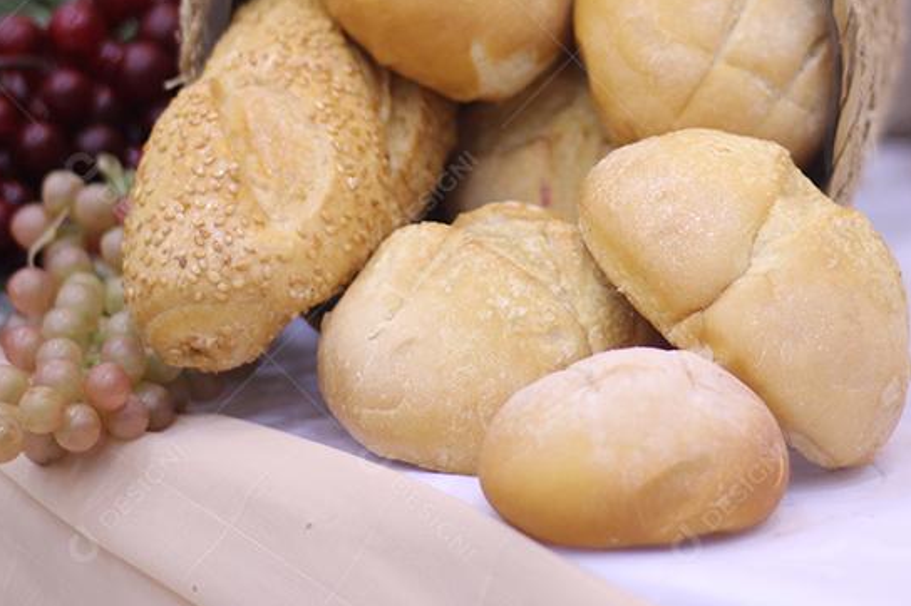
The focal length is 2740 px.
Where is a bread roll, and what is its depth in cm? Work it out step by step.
Position in the image: (272, 181)
Edge pixels: (159, 350), (359, 51)
Size in pixels = √((359 − 159)² + (350 − 51)²) = 360 px
True size ≈ 11.3 cm
Depth = focal length × true size ÷ size in pixels = 2740 × 11.3 ÷ 360 = 86.0 cm
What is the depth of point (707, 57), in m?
0.891
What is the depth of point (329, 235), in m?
0.856
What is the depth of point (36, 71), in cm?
99.0
